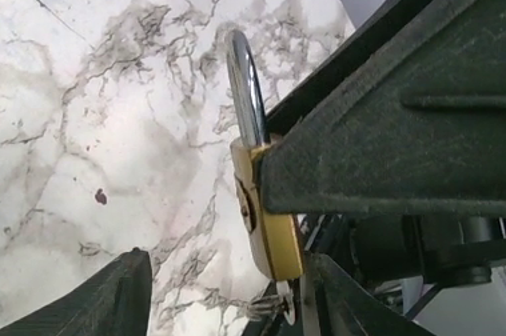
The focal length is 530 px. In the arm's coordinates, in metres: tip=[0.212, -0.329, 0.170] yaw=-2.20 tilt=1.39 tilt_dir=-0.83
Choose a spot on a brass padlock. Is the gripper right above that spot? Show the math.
Brass padlock: pixel (275, 234)
Where the gripper would land: (225, 266)
Error right in the image ≈ -0.018 m, ignoring height (the point only appears right of the landing spot because of the viewpoint)
Error up in the image ≈ -0.004 m
Image right, in the arm's axes = (cos(yaw), sin(yaw)) = (cos(-2.20), sin(-2.20)) = (-0.589, -0.808)
Image up, in the arm's axes = (-sin(yaw), cos(yaw)) = (0.808, -0.589)
Move = error right * image right + error up * image up = -0.018 * (-0.589, -0.808) + (-0.004) * (0.808, -0.589) = (0.007, 0.017) m
New position = tip + move = (0.212, -0.329) + (0.007, 0.017) = (0.219, -0.312) m
Distance to move = sqrt(0.007^2 + 0.017^2) = 0.018 m
Lined up (within 0.02 m)? 0.018 < 0.02, so yes
